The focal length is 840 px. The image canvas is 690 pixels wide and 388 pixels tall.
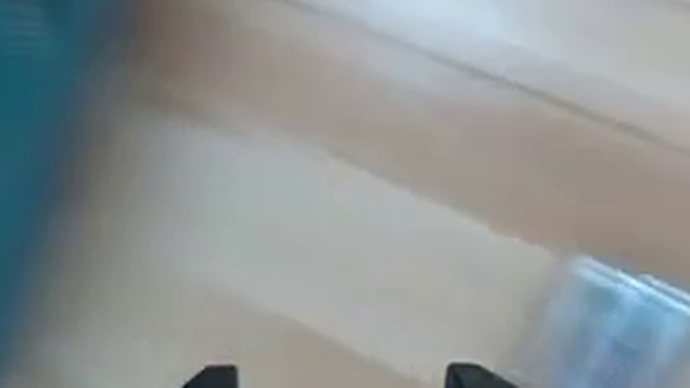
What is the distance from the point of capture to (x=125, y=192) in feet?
0.789

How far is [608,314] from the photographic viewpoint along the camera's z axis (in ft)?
0.701

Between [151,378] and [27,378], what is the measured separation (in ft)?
0.134

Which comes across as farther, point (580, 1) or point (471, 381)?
point (580, 1)

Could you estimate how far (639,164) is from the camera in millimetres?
216

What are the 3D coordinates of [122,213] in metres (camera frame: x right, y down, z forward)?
(-0.065, 0.006, 0.240)

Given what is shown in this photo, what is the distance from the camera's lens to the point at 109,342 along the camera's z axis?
0.238m

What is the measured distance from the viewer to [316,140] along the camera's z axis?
23.1cm

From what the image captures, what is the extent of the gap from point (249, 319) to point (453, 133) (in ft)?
0.243

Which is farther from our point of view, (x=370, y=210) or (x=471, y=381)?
(x=370, y=210)

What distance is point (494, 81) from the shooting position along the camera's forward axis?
0.224 meters

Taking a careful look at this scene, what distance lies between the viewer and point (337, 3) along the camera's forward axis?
23.3cm

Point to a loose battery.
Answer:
[618, 332]

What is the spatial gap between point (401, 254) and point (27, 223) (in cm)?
11.1

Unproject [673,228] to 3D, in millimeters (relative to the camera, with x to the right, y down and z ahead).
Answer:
(79, 9, 214)

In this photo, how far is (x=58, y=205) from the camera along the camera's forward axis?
243 millimetres

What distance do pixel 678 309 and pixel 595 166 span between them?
0.130 ft
